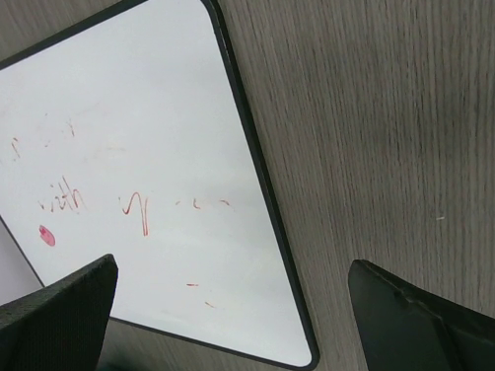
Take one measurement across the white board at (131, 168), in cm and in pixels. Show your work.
Physical span ≈ 29.6 cm
Edge pixels: (63, 32), (220, 348)
Span in the image = sqrt((220 - 63)^2 + (348 - 32)^2) = 353 px
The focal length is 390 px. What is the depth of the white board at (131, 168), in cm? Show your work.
Distance from the camera = focal length * physical span / span in the image = 390 * 29.6 / 353 = 32.7 cm
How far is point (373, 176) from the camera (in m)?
0.207
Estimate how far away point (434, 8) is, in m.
0.155
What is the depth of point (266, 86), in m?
0.212
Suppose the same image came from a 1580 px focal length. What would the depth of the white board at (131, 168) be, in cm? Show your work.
Distance from the camera = focal length * physical span / span in the image = 1580 * 29.6 / 353 = 132.5 cm
